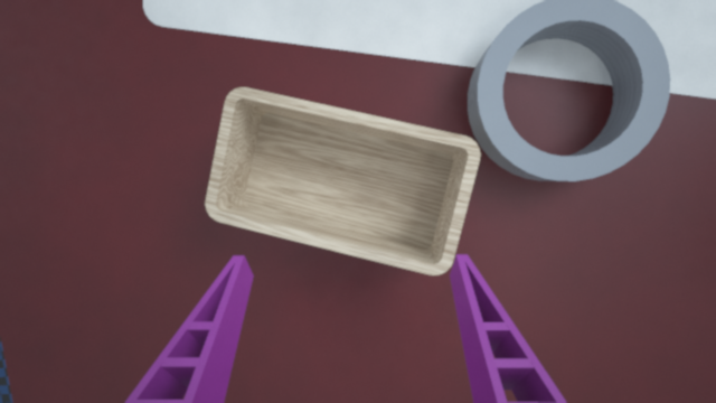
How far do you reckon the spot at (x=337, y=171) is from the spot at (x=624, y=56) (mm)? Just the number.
182
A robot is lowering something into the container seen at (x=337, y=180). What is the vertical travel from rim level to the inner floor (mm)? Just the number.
39
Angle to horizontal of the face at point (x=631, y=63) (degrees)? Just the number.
90
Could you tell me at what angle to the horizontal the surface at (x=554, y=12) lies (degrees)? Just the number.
0
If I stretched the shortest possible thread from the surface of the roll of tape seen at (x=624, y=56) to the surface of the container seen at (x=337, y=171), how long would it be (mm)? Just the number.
14
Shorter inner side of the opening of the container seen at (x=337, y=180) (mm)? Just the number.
65
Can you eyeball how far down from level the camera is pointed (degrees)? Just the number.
84
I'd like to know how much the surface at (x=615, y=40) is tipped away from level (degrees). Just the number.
89
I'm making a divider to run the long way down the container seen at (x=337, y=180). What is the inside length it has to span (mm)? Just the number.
130
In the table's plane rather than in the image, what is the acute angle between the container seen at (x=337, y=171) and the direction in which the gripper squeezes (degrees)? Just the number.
14
